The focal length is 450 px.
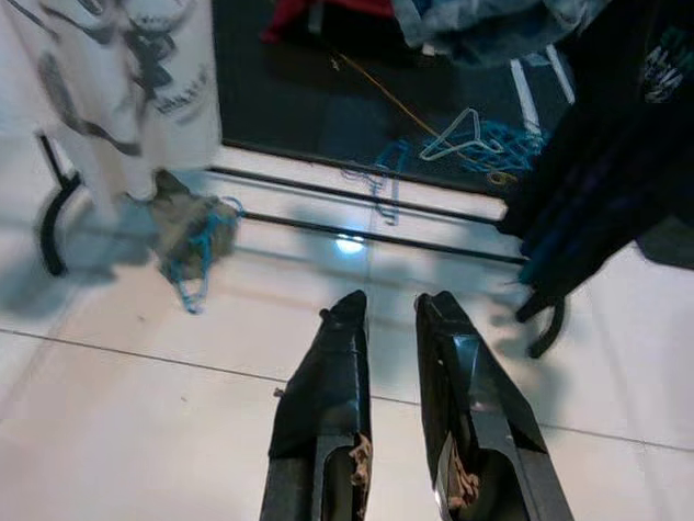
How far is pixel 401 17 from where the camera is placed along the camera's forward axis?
0.504 metres

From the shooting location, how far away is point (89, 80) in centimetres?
55.2

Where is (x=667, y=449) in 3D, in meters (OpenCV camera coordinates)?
(0.558, 0.329, 0.775)

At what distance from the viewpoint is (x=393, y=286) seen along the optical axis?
0.922 m

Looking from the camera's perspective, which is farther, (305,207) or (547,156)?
(305,207)

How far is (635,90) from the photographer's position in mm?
515

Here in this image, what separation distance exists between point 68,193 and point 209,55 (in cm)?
39.4

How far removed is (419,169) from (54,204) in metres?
0.850

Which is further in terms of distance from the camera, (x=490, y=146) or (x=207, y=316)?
(x=490, y=146)

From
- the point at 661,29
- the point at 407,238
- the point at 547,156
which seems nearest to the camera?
the point at 661,29

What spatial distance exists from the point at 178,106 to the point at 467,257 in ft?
2.186

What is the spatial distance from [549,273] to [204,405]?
0.614m

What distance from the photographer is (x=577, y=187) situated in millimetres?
651

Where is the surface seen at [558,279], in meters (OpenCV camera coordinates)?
(0.346, 0.030, 0.724)

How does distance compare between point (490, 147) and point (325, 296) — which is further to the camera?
point (490, 147)

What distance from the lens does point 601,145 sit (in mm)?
592

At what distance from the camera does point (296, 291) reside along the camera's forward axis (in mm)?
889

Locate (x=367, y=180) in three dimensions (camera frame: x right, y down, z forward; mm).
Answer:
(54, -210, 1160)

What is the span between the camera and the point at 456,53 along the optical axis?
1.605 ft

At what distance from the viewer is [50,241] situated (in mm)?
821

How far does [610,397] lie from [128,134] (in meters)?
0.927

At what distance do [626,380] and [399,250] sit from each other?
0.510m

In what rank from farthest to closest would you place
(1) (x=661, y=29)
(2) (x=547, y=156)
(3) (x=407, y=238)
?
1. (3) (x=407, y=238)
2. (2) (x=547, y=156)
3. (1) (x=661, y=29)
